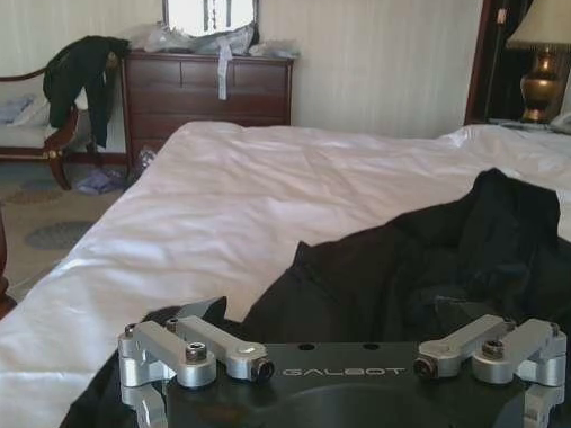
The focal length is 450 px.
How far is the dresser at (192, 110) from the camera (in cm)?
311.7
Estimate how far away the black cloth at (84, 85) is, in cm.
265.3
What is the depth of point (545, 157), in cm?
127.5
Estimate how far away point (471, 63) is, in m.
3.69
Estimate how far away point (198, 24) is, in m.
3.31
